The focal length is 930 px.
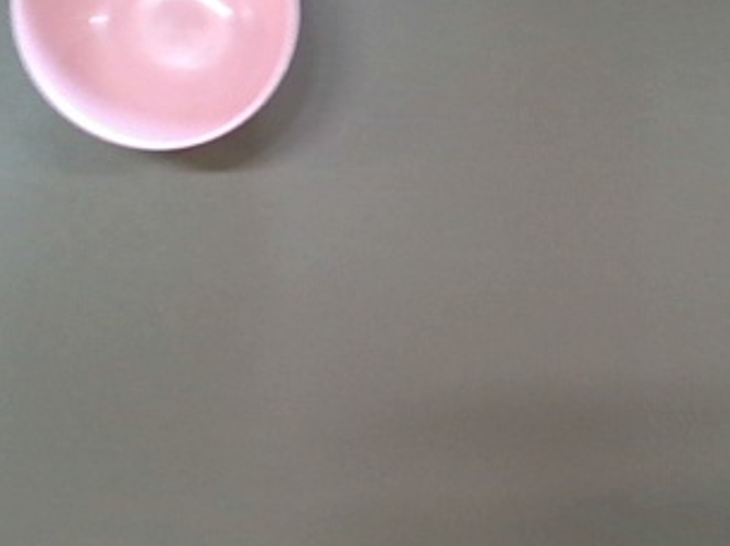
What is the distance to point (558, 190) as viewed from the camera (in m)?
0.523

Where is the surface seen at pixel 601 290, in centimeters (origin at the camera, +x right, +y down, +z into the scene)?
(13.7, 1.0, 52.6)

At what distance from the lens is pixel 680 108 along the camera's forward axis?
52.2 cm

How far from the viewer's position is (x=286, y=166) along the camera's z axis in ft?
1.707

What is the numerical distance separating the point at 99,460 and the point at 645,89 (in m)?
0.372

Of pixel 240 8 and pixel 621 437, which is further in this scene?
pixel 621 437

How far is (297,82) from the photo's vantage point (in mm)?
519

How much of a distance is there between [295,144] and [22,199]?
15.0cm

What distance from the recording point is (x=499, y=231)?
0.523m

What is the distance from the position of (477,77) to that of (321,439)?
222 millimetres

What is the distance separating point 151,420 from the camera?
526 mm

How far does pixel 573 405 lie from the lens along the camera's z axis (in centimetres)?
52.8

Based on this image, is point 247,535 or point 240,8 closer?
point 240,8

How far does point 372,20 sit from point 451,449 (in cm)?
24.5

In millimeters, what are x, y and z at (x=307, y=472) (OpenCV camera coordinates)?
(-32, 114, 528)

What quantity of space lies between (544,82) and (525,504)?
24.2cm

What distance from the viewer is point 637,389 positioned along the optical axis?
0.528 metres

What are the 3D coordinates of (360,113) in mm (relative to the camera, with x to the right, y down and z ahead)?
(-2, -88, 520)

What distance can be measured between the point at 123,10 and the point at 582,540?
1.275 feet

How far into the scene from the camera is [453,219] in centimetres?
52.3
